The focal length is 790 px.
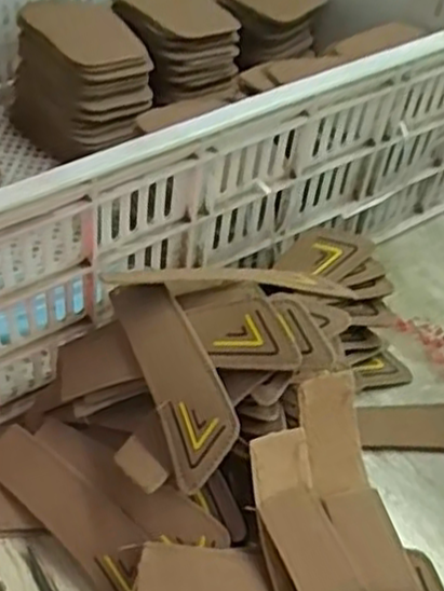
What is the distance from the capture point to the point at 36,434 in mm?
495

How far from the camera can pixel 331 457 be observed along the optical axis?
1.560 ft

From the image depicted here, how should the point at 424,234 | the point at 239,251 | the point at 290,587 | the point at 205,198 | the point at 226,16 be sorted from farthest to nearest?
the point at 226,16 > the point at 424,234 > the point at 239,251 > the point at 205,198 > the point at 290,587

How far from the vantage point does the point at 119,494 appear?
0.45 metres

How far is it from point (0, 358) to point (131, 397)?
0.10m

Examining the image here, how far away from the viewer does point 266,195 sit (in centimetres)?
59.4

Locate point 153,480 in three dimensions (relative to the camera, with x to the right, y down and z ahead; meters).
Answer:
(-0.039, 0.105, 0.438)

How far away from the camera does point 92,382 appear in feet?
1.59

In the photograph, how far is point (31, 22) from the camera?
0.78m

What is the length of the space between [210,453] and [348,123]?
29.4 cm

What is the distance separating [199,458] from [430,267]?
14.75 inches

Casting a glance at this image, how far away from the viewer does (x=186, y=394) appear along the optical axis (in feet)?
1.47

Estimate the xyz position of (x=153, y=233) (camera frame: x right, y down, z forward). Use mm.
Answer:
(-47, -41, 534)

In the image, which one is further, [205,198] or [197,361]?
[205,198]

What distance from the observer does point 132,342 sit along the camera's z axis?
0.48 metres

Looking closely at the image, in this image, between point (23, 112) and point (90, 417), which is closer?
point (90, 417)

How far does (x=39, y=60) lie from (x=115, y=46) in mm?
85

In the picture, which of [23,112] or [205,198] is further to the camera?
[23,112]

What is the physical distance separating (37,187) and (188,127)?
10.6 cm

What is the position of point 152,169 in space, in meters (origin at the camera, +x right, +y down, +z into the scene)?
(-0.043, -0.076, 0.488)

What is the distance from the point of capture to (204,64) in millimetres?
834

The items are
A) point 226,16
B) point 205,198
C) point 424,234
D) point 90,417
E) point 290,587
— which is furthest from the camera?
point 226,16

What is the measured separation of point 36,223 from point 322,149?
249mm
